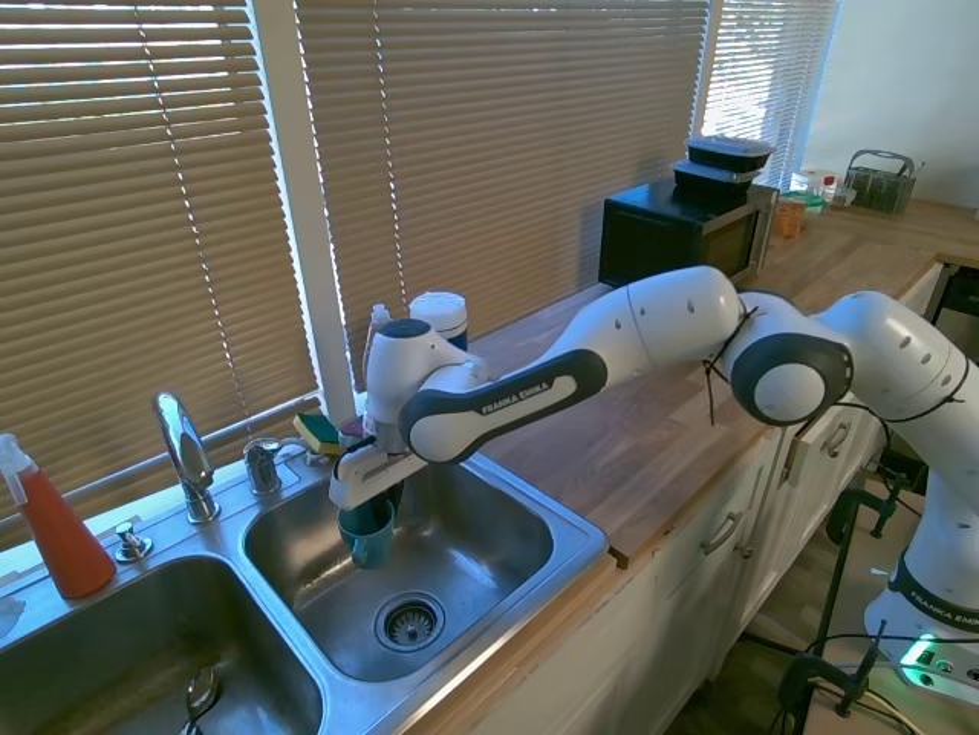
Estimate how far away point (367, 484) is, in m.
0.865
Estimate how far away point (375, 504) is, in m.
0.941
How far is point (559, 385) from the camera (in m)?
0.701
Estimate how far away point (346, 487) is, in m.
0.832
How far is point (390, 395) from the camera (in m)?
0.814
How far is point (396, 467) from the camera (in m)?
0.906
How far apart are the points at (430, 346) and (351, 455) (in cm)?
18.6
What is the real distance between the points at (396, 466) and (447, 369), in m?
0.194
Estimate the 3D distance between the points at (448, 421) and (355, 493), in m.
0.220
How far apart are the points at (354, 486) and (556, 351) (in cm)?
34.4
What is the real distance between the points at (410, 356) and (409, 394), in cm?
5.6
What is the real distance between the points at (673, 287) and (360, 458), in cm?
46.3
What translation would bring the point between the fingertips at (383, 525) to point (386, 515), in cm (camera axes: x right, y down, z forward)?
0.9, -2.3, -2.5
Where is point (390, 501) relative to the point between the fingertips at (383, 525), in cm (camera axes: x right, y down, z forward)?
1.7, -4.5, -2.8
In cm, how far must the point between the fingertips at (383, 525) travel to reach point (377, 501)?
6.3
